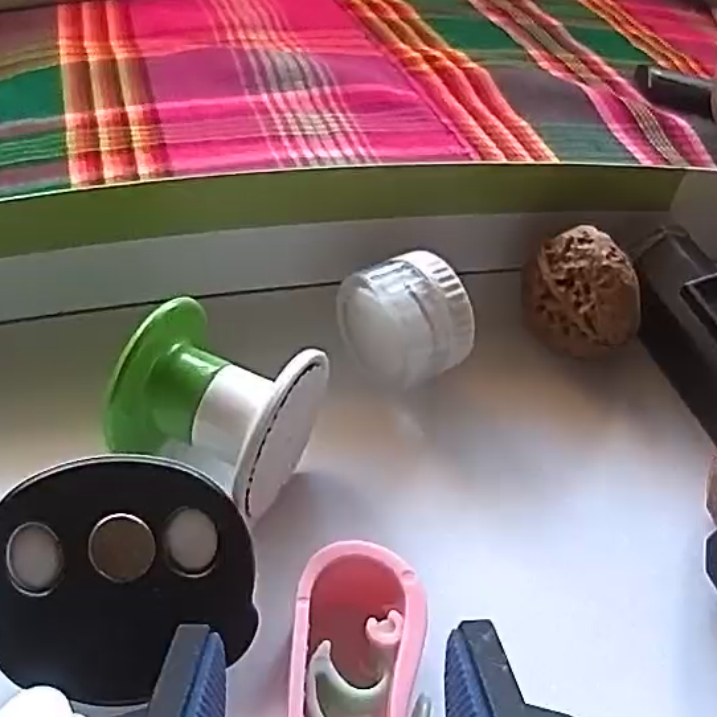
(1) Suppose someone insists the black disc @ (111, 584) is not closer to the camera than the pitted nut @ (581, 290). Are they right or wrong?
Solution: Wrong
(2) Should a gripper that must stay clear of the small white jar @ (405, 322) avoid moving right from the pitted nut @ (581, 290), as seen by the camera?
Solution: No
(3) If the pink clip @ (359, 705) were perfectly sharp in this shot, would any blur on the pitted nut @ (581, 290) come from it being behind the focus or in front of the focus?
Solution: Behind the focus
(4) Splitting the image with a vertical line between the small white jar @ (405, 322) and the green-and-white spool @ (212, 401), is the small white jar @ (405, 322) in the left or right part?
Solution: Right
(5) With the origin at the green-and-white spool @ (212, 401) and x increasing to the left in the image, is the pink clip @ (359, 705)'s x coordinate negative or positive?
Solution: Negative
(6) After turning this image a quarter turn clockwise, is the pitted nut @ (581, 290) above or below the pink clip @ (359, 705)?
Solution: Below
